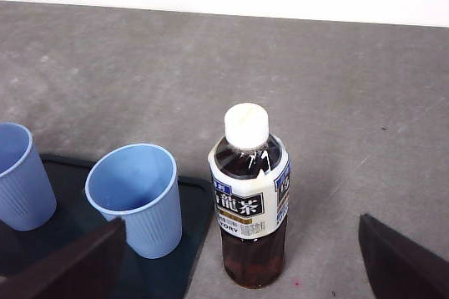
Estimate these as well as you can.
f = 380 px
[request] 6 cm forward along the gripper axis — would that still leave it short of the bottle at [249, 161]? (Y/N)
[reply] Y.
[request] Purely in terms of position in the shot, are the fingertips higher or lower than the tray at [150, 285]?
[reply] Higher.
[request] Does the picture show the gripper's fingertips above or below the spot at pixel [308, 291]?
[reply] Above.
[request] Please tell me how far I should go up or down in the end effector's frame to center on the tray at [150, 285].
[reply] 20.4 cm down.
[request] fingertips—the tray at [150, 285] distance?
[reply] 29.8 cm.
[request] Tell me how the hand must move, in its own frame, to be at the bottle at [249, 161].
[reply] 0.4 cm to the right, 3.9 cm down and 13.4 cm forward.
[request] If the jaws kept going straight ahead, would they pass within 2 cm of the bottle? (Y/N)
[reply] N.
